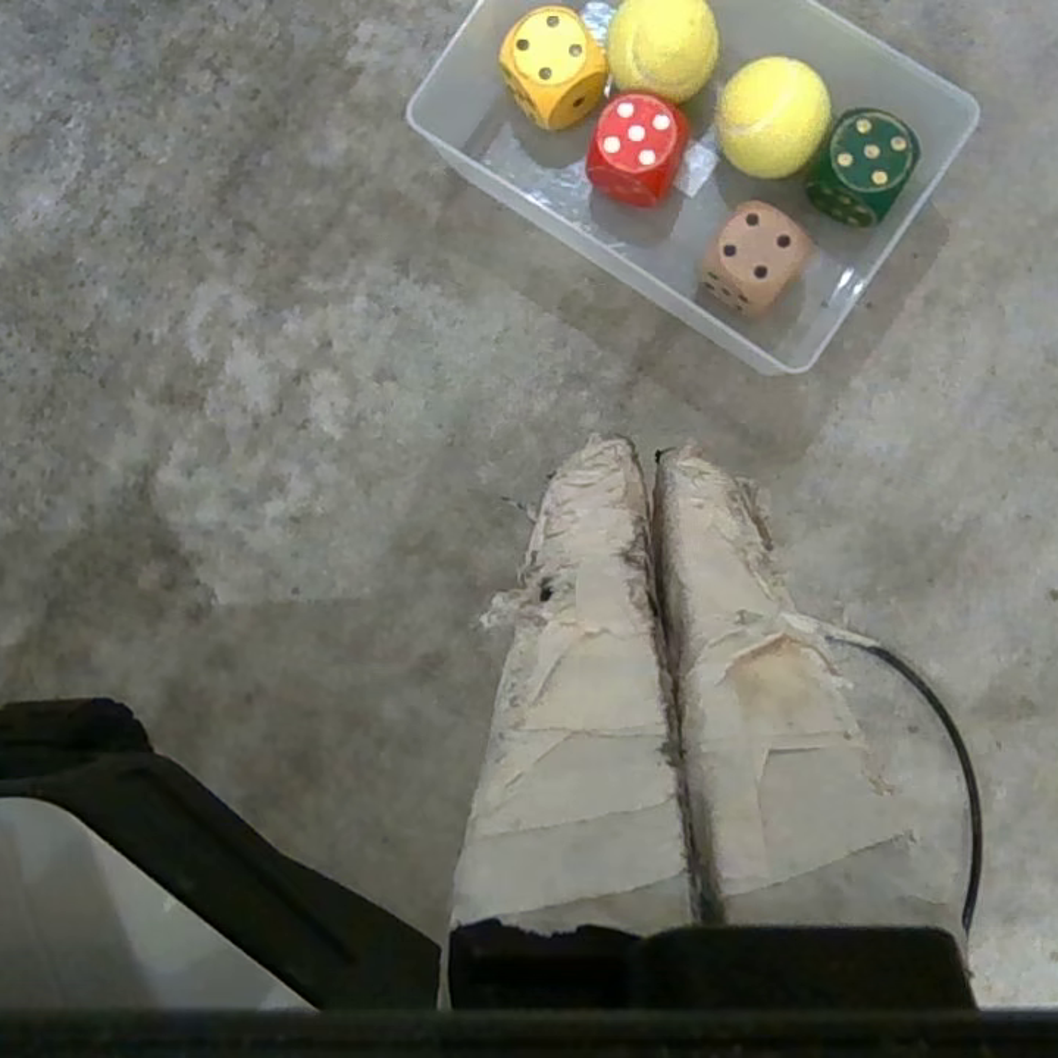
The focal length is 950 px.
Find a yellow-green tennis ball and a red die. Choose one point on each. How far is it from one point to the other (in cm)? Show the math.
Yellow-green tennis ball: pixel (773, 100), depth ≈ 51.4 cm
Red die: pixel (637, 149), depth ≈ 52.7 cm
Offset across the image ≈ 7.7 cm
Depth offset = 52.7 - 51.4 = 1.3 cm
Distance = √(offset across the image² + depth offset²) = √(7.7² + 1.3²) = 7.8 cm
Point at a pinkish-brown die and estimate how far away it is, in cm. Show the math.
Location: (754, 259)
Edges: (719, 300), (788, 217)
Size in pixels = √((788 - 719)² + (300 - 217)²) = 108 px
True size ≈ 5.9 cm
Distance from the camera = focal length · true size / size in pixels = 950 · 5.9 / 108 = 51.9 cm
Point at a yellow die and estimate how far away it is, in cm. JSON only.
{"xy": [551, 56], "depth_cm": 53.0}
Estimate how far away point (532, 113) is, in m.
0.57
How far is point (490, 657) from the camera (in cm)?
58.5
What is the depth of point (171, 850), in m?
0.36
